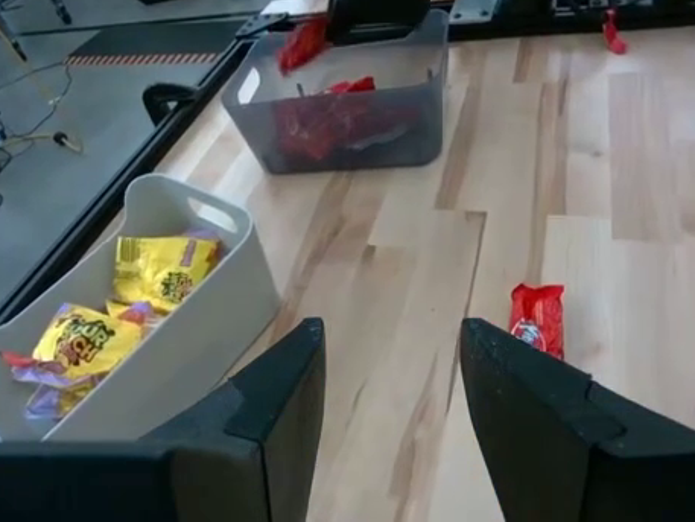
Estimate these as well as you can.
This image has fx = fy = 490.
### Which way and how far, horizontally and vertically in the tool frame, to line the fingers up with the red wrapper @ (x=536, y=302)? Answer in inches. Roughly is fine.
The in-plane displacement from the gripper axis to the red wrapper @ (x=536, y=302) amounts to 4 inches right and 3 inches down.

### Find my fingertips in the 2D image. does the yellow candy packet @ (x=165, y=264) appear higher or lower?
The yellow candy packet @ (x=165, y=264) is higher in the 2D image.

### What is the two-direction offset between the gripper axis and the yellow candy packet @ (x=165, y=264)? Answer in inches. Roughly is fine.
The sideways and vertical offset from the gripper's axis to the yellow candy packet @ (x=165, y=264) is 6 inches left and 3 inches down.

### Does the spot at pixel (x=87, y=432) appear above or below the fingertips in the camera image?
The spot at pixel (x=87, y=432) appears below the fingertips in the camera image.

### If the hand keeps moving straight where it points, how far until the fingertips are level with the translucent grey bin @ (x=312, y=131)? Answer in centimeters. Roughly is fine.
The remaining forward travel before the fingers are even with the translucent grey bin @ (x=312, y=131) is 34 centimeters.

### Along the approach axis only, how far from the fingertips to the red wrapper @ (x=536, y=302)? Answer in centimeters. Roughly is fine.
Measured along the approach axis, the fingertips are short of the red wrapper @ (x=536, y=302) by 18 centimeters.

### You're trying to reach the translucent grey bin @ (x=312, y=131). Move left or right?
In the photo, the translucent grey bin @ (x=312, y=131) is found to the left of the gripper.

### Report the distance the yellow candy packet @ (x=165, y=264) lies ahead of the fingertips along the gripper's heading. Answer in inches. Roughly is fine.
In the gripper's forward direction, the gap from the tips to the yellow candy packet @ (x=165, y=264) measures 9 inches.

